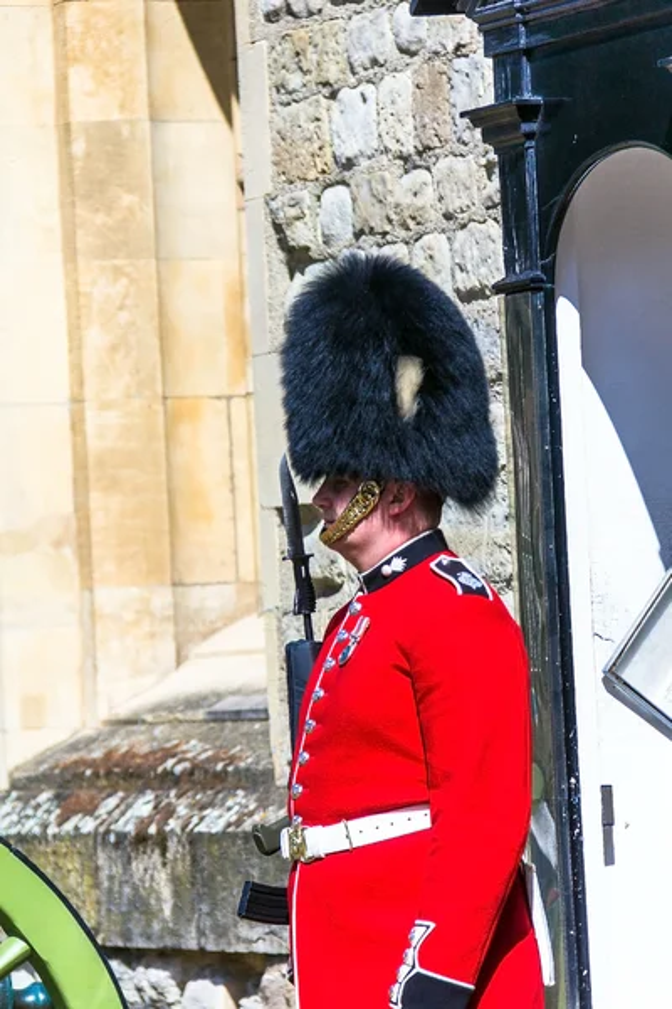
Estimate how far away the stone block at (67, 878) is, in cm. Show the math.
Opposite edges: (3, 836), (100, 935)
Real size ≈ 35.7 cm
Size in the image = √((100 - 3)² + (935 - 836)²) = 139 px
Focal length ≈ 4570 px
Distance from the camera = focal length × real size / size in the image = 4570 × 35.7 / 139 = 1173.7 cm
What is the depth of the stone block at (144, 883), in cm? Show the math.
Opposite edges: (144, 839), (144, 949)
Real size ≈ 27.4 cm
Size in the image = 949 - 839 = 110 px
Distance from the camera = focal length × real size / size in the image = 4570 × 27.4 / 110 = 1138.3 cm
